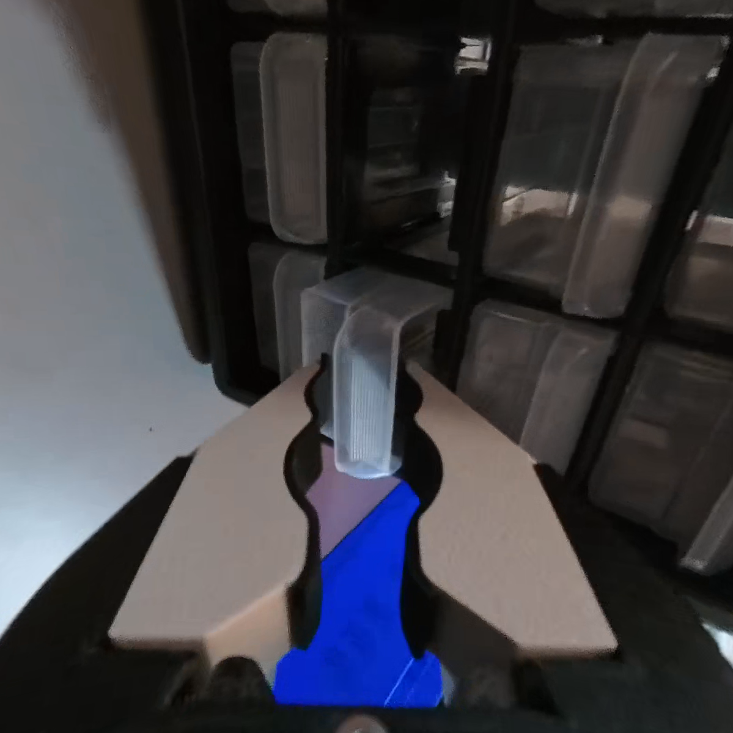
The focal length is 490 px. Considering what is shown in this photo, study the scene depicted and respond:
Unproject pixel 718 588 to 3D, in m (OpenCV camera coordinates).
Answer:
(0.091, 0.058, 0.123)

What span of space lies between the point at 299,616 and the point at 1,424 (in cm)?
13.7

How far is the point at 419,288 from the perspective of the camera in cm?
15.2

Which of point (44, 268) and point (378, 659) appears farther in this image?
point (378, 659)

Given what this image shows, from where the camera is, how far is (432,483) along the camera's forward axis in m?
0.099

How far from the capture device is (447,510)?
8.1 cm

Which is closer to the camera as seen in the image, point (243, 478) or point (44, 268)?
point (243, 478)

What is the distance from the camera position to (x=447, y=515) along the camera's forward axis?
0.080 metres

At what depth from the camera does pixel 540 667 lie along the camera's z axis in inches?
2.30

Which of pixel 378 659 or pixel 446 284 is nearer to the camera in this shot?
pixel 446 284

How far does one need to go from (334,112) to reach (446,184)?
0.063 meters

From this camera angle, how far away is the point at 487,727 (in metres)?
0.048

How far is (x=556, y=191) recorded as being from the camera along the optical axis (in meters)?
0.121

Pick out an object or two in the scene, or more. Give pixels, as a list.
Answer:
- clear drawer [366, 359]

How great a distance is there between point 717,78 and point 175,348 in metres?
0.185

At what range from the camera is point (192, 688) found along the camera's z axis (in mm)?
58

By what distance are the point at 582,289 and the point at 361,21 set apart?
0.089 m

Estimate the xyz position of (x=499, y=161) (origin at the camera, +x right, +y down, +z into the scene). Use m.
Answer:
(0.033, -0.050, 0.127)
